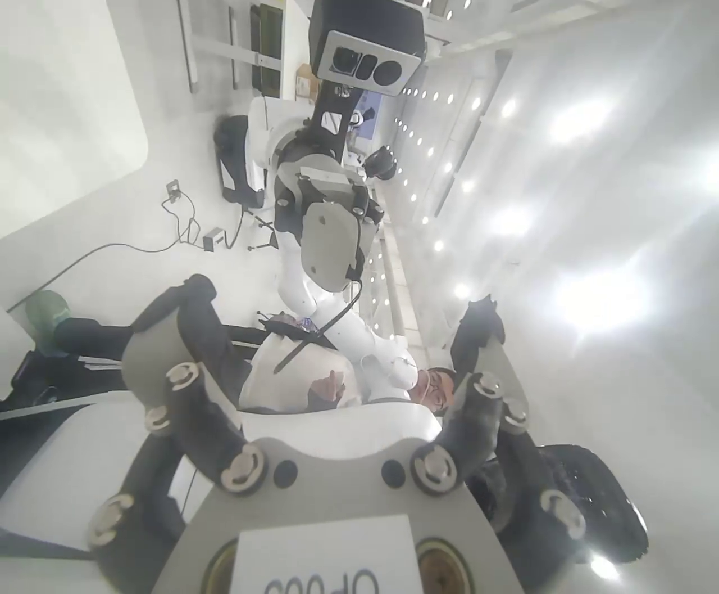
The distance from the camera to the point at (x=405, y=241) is 6.99 m.
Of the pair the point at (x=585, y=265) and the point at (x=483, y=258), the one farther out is the point at (x=483, y=258).
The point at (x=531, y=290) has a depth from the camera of 4.02 m.
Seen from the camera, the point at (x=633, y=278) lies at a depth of 3.01 m.
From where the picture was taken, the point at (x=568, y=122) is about 3.92 m away.
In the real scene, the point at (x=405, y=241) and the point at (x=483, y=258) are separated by 2.50 m, point to point.
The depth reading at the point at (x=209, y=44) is 1.61 m.
